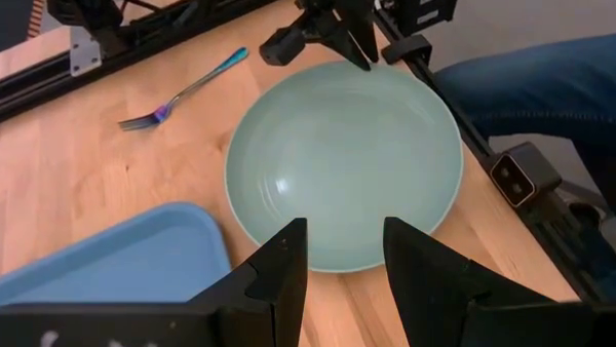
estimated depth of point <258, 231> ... 331 mm.
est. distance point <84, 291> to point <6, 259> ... 133 mm.
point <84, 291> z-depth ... 369 mm.
